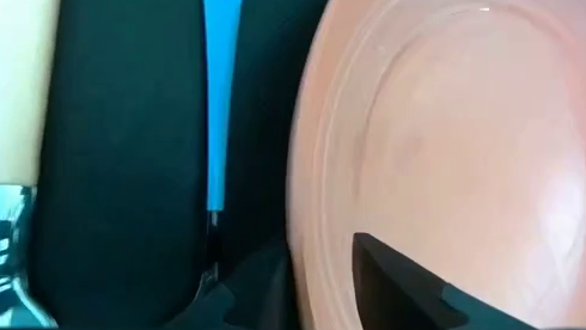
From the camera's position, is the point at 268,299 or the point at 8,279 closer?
the point at 268,299

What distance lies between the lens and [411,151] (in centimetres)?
13.3

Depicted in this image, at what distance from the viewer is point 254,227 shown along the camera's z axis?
4.80 inches

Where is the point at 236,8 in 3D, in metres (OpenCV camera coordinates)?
(-0.018, -0.048, 0.122)

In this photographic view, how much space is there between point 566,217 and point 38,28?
0.645ft

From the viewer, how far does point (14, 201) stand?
0.095 metres

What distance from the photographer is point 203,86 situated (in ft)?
0.382

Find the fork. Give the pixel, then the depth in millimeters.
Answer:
(17, 85), 96 millimeters

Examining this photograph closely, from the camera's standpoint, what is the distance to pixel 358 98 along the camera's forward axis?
0.123 metres

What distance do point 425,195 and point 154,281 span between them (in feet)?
0.300

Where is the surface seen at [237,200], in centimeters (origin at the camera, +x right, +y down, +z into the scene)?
(-1.7, 1.1, 12.0)

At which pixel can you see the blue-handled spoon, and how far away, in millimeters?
[220, 85], 119 millimeters

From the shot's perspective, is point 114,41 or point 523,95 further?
point 523,95

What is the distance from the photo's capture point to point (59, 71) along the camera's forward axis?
0.328 ft

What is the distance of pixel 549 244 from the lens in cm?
15.7

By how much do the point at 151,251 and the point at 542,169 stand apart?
0.150 meters

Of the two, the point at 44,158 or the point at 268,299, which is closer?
the point at 268,299

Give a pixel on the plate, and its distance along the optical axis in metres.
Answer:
(458,145), 0.141 metres

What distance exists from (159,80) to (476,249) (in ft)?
0.405

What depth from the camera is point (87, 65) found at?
10.3 cm
